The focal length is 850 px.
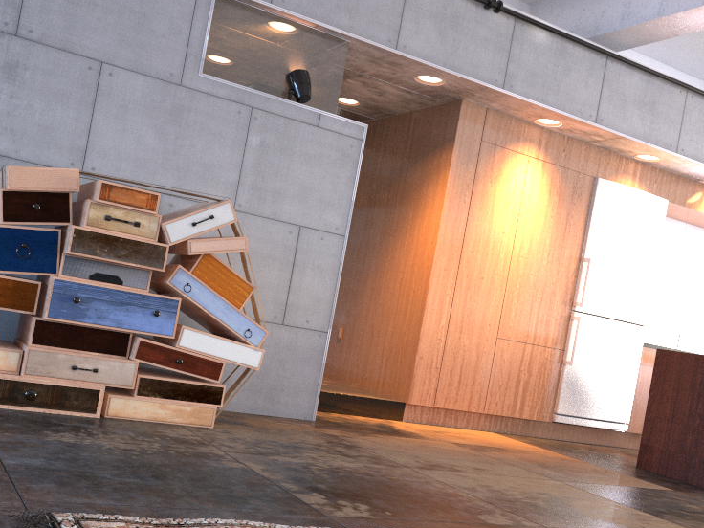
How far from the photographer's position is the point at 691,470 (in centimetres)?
628

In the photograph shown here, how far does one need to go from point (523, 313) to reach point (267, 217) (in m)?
2.83

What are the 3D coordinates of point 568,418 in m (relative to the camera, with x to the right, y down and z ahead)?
(1.99, 1.42, 7.75)

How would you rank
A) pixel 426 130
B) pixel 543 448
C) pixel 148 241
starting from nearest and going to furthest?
pixel 148 241, pixel 543 448, pixel 426 130

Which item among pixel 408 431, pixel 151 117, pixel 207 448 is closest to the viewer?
pixel 207 448

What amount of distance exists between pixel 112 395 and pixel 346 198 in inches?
90.7

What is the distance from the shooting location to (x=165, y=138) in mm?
5396

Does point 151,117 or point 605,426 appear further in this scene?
point 605,426

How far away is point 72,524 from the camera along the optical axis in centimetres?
236

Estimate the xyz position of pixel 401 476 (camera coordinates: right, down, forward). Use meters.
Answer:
(0.25, 1.09, 4.30)

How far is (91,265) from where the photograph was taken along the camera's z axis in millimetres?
4504

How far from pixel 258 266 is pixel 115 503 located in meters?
3.06

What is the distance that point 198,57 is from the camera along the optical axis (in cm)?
549

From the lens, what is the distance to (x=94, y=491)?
2886mm

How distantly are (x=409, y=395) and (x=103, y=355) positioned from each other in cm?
306

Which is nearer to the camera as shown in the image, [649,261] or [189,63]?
[189,63]

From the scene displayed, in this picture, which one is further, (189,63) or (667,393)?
(667,393)

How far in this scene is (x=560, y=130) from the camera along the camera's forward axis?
7.54m

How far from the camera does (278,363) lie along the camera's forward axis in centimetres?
582

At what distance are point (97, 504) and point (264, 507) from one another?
0.65 meters

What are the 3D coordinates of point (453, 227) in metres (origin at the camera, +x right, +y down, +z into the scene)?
(0.85, -0.30, 7.11)

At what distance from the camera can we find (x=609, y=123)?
7261mm

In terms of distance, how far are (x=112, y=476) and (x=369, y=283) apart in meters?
4.84
